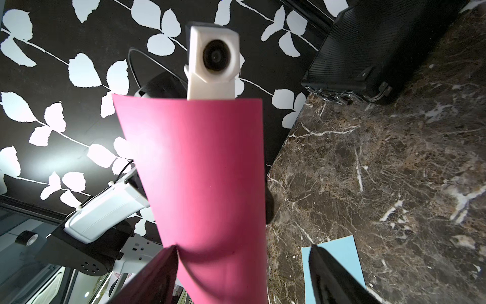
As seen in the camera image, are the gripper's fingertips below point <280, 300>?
No.
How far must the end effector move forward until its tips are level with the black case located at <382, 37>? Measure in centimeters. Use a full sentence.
The forward distance from the fingertips along the gripper's axis to the black case located at <382, 37> is 29.5 centimeters.
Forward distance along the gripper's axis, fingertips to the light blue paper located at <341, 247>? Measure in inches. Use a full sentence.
In the pointing direction, the distance still to close between the jaws and the light blue paper located at <341, 247> is 5.3 inches.
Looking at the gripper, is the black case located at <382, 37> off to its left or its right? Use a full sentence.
For alignment with the black case located at <382, 37>, the direction of travel is right.
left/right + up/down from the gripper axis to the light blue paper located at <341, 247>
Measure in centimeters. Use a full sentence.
The gripper should go 17.1 centimeters to the right and 17.2 centimeters down.
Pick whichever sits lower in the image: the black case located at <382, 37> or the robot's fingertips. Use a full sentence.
The robot's fingertips are lower in the image.
